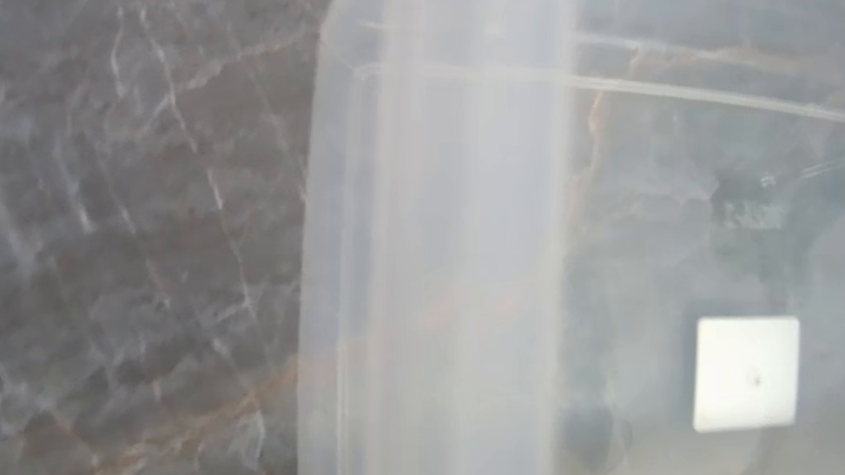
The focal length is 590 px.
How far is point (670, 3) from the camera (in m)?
0.160
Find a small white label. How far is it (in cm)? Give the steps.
Position in the image: (749, 348)
Opposite edges: (746, 317), (746, 429)
Apparent size = 429 - 317 = 112 px
Physical size ≈ 3.2 cm
Depth = focal length × physical size / apparent size = 590 × 3.2 / 112 = 16.9 cm
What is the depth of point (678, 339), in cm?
16.6
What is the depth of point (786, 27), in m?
0.173
